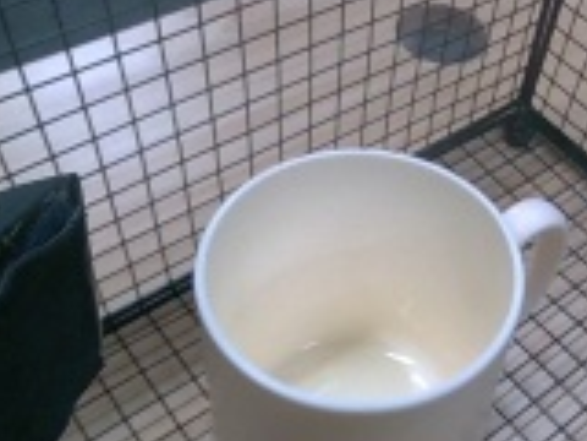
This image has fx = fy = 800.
depth from camera for the mug at (365, 343)
(in centimeters)
29.2 centimeters
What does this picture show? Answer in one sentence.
A white mug sits in a black wire mesh basket, with a dark object at the left edge of the view.
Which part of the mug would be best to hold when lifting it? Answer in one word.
Handle
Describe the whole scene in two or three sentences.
A white mug with its handle on the right stands upright inside a black wire mesh basket, seen from above. A dark object shows at the left edge of the picture. Through the mesh there is a light-coloured surface with a round grey patch near the top right.
